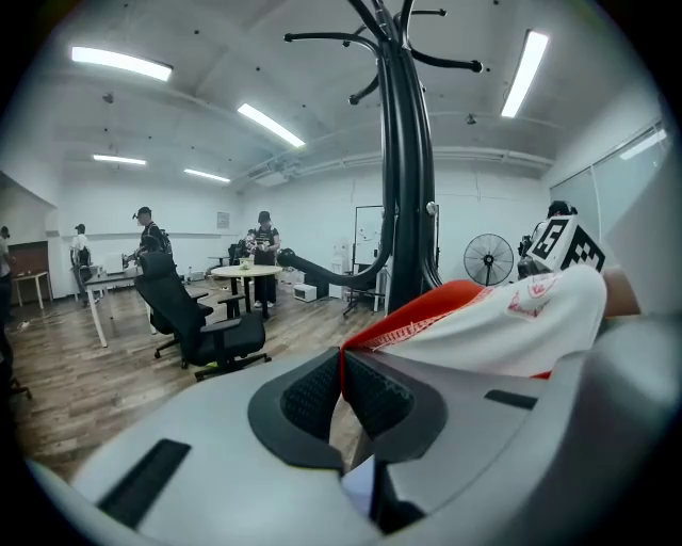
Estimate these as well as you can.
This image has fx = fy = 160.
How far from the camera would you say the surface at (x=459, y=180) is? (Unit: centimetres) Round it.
The z-distance from the camera to the surface at (x=459, y=180) is 234 cm.
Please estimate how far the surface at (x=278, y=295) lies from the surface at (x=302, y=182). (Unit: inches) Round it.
The distance from the surface at (x=278, y=295) to the surface at (x=302, y=182) is 115 in.
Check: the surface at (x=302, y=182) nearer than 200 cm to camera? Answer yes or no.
No
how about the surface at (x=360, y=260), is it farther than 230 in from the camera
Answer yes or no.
No
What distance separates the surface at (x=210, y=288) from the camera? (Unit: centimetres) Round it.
The range from the camera to the surface at (x=210, y=288) is 340 cm.
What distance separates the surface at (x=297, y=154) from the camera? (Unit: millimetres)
The range from the camera to the surface at (x=297, y=154) is 3176 mm.
